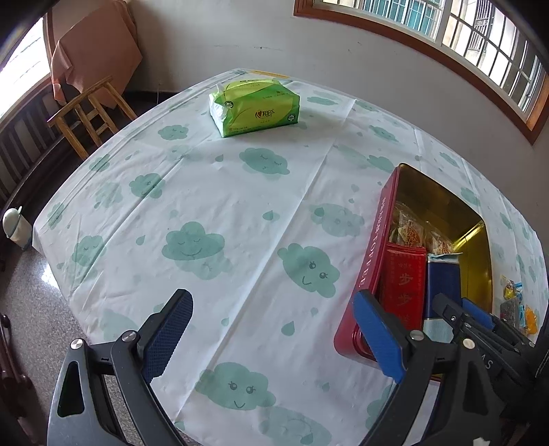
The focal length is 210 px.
1. Need to know the nearer one: pixel (370, 264) or the tablecloth at (240, 192).
pixel (370, 264)
2. Need to know the nearer one: pixel (296, 53) or pixel (322, 257).
pixel (322, 257)
3. Need to know the nearer one: pixel (121, 136) or pixel (434, 298).
pixel (434, 298)
4. Need to know the nearer one: pixel (307, 53) or pixel (133, 105).
pixel (307, 53)
5. I need the actual distance from the tablecloth at (240, 192) to pixel (434, 298), not the on-screen one. (Unit: centimetres)
24.2 cm
6. Can you measure pixel (296, 53) to pixel (307, 53) in centimetres?
6.5 cm
7. What's the as-the-crow-flies distance from pixel (370, 264) to pixel (121, 136) in centimetres?
46.6 cm
8. Could you tell me how far apart pixel (133, 105) and pixel (322, 257) really are in centimetres?
249.0 cm
